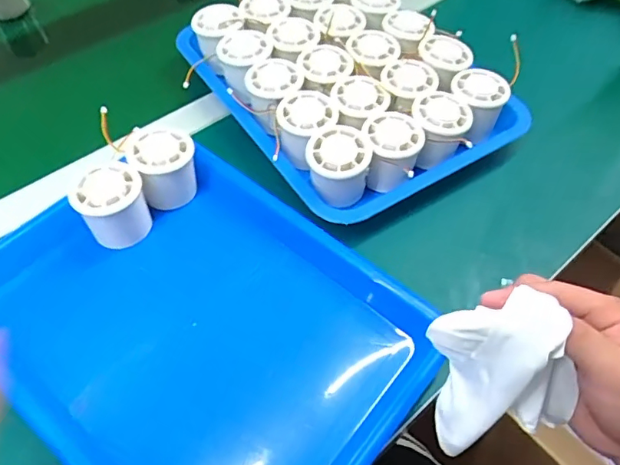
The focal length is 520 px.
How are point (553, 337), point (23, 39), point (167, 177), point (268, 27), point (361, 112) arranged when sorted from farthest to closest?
point (23, 39) → point (268, 27) → point (361, 112) → point (167, 177) → point (553, 337)

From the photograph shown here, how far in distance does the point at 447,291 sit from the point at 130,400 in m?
0.305

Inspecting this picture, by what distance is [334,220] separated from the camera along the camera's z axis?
0.453 meters

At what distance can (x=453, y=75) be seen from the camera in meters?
0.552

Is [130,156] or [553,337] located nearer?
[553,337]

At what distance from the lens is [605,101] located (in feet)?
2.049

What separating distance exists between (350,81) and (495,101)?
0.481 ft

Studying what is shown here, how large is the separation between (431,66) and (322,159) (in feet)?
0.592

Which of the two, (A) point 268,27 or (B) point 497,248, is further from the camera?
(A) point 268,27

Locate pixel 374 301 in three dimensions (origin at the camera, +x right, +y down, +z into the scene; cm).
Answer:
(5.3, 5.7, 43.1)

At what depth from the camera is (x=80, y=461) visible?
0.340 m

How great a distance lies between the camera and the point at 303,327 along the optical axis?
47.1 cm

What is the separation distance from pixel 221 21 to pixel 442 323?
408 millimetres

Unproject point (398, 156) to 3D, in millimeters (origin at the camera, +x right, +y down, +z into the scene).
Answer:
(80, -69, 469)

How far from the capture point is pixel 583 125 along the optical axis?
59.2cm

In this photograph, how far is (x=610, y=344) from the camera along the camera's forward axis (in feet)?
0.975

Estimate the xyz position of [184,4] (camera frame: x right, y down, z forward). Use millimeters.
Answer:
(-192, -348, 793)

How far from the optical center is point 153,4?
0.764 metres

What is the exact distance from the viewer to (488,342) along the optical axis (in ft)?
0.984

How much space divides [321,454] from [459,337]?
183mm

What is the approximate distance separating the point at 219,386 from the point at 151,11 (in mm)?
566

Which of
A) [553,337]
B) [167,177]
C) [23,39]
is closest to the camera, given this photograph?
[553,337]
